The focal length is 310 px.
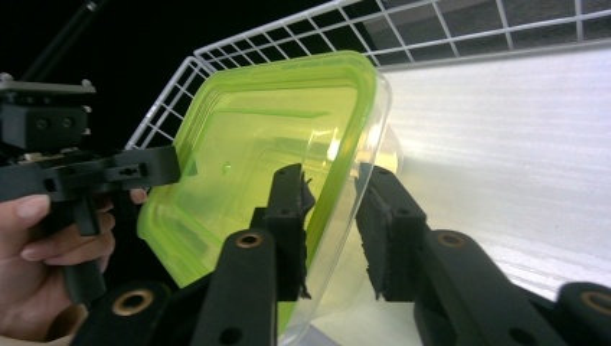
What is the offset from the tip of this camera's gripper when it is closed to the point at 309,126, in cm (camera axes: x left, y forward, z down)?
(0.6, 7.1, -3.4)

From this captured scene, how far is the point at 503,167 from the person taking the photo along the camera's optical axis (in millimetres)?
267

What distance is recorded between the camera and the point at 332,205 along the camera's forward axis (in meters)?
0.103

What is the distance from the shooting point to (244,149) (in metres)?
0.214

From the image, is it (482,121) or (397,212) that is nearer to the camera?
(397,212)

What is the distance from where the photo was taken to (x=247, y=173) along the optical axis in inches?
8.20

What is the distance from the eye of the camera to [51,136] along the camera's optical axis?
9.15 inches

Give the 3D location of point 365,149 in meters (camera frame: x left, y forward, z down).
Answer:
(-0.021, 0.110, -0.008)

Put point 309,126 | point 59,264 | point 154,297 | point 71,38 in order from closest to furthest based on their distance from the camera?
point 154,297 → point 309,126 → point 59,264 → point 71,38

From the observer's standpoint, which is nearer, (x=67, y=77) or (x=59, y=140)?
(x=59, y=140)

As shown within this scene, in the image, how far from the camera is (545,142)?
25.6 centimetres

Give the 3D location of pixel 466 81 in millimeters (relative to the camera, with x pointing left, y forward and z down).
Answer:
(-168, 326, -95)

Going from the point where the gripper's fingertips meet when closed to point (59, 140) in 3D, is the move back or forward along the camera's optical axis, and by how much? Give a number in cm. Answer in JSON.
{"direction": "forward", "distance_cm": 12.7}

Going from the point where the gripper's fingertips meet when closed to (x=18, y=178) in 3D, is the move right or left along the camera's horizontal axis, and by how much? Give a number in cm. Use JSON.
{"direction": "left", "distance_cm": 18.6}

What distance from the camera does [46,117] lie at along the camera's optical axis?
22.8 centimetres

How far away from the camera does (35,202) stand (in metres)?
0.186

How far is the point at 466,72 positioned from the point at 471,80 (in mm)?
13

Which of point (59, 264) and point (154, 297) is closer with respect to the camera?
point (154, 297)

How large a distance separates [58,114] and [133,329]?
0.256 meters

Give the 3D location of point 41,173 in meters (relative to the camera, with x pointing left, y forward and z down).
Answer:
(0.162, 0.190, 0.001)

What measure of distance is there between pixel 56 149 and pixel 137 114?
964 millimetres

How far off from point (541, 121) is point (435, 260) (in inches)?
10.72

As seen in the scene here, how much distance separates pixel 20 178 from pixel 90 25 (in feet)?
3.254

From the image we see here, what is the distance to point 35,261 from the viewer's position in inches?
8.70

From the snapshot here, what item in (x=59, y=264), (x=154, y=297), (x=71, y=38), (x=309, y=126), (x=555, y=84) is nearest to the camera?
(x=154, y=297)

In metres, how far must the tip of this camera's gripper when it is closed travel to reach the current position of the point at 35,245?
0.219

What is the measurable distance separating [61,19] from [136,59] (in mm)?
210
